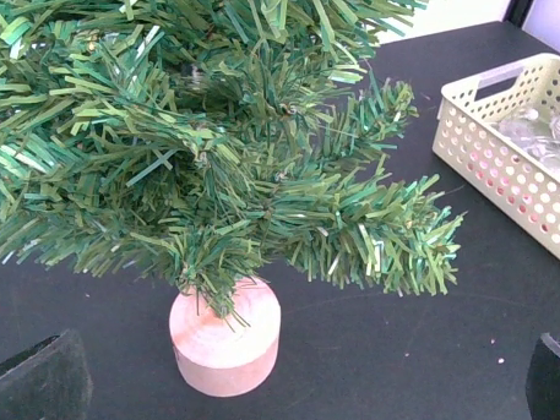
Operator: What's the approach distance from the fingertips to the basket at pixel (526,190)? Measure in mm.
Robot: around 368 mm
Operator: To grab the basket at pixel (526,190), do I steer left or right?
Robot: right
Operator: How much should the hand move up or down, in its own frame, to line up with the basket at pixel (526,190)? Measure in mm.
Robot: down 128 mm
